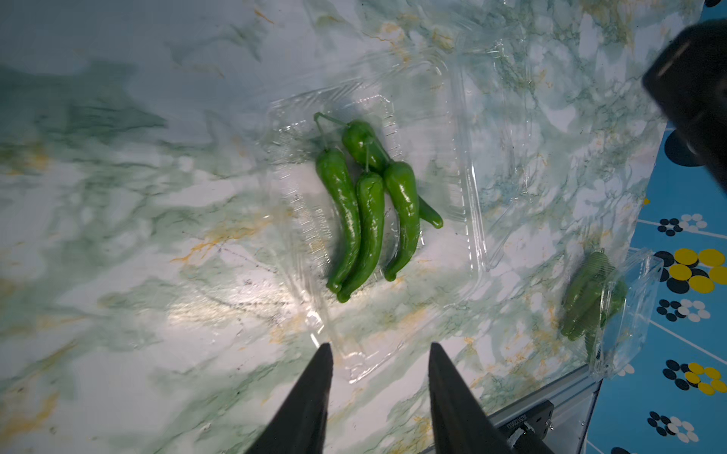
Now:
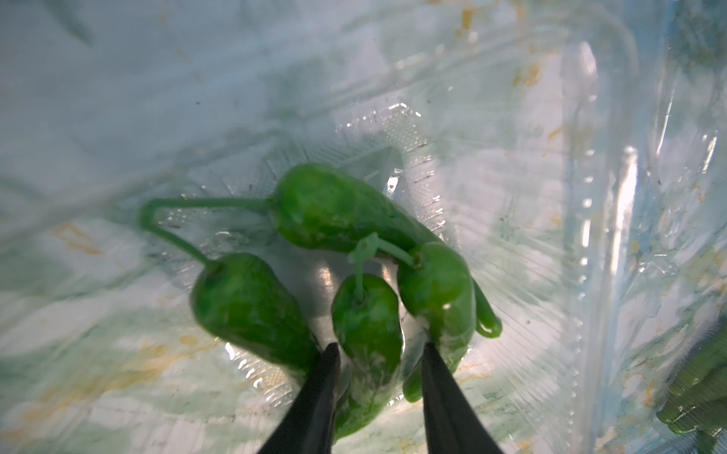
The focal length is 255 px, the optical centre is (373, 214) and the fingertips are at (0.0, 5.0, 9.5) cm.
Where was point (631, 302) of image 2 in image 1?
[518, 231]
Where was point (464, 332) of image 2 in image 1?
[412, 204]
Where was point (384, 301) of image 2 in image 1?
[377, 178]
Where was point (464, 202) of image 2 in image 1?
[412, 150]
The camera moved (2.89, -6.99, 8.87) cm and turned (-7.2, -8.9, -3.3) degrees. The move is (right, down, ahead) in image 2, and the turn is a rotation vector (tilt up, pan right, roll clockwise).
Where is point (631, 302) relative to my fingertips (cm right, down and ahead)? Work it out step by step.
Same point in image 1: (518, 231)
Lens distortion: small
Corrected for the turn = (518, 231) rotated by (7.2, 8.9, 3.3) degrees = (575, 209)
Disparity in y = 209 - 302 = -93 px
Pixels from centre = 209 - 214 = -5 px
Depth = (focal length * move down - pixels from centre * move ahead) / disparity = (255 * (-6.99) - (-5) * 8.87) / (-93) = (-1782.45 - (-44.35)) / (-93) = -1738.1 / (-93) = 18.7 cm
Right of the camera ≈ 18.9 cm
Down from the camera ≈ 6.1 cm
From the fingertips = (right, down, depth) - fingertips = (18.9, 6.1, 18.7) - (0.0, 5.0, 9.5) = (18.9, 1.1, 9.2) cm
Would the fingertips close on that exact spot? no
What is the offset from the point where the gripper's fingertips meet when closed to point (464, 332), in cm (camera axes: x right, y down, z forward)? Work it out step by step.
Same point in image 1: (412, 204)
Lens distortion: small
Corrected for the turn = (412, 204) rotated by (7.2, 8.9, 3.3) degrees = (456, 174)
Disparity in y = 174 - 332 = -158 px
Pixels from centre = 174 - 214 = -40 px
Depth = (focal length * move down - pixels from centre * move ahead) / disparity = (255 * (-6.99) - (-40) * 8.87) / (-158) = (-1782.45 - (-354.8)) / (-158) = -1427.65 / (-158) = 9.0 cm
Right of the camera ≈ 3.2 cm
Down from the camera ≈ 3.9 cm
From the fingertips = (right, down, depth) - fingertips = (3.2, 3.9, 9.0) - (0.0, 5.0, 9.5) = (3.2, -1.1, -0.5) cm
Would the fingertips close on that exact spot? maybe
